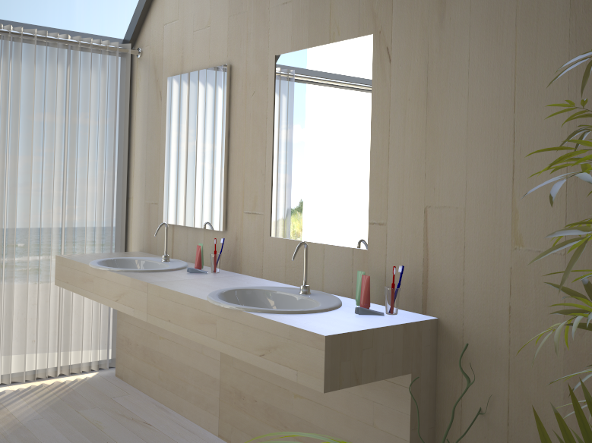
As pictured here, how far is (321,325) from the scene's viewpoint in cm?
224

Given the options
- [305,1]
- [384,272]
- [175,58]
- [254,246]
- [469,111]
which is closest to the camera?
[469,111]

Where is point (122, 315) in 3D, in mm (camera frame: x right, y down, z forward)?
(-1067, 580, 4179)

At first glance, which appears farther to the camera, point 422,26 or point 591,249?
point 422,26

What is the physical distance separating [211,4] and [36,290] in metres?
1.95

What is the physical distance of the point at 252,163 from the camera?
331 cm

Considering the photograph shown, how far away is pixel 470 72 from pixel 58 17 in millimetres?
12848

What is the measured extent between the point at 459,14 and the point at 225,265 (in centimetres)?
179

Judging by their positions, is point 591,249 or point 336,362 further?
point 336,362

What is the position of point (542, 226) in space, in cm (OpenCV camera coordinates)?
(76, 1, 210)

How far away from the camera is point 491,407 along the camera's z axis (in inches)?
89.1

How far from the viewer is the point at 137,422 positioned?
3.49 m

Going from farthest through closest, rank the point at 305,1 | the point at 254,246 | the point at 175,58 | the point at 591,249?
the point at 175,58, the point at 254,246, the point at 305,1, the point at 591,249

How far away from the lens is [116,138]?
4.27 m

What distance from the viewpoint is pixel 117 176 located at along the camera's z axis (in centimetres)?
428

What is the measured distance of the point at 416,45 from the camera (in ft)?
8.11

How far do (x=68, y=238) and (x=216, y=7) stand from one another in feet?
5.53

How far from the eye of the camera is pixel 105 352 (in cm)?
429

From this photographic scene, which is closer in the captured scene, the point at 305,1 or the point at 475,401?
the point at 475,401

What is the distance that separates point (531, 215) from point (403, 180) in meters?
0.55

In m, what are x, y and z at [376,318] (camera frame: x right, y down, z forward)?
(0.28, 0.34, 2.38)

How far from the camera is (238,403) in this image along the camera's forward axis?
10.5 feet

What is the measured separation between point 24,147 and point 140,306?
145 centimetres
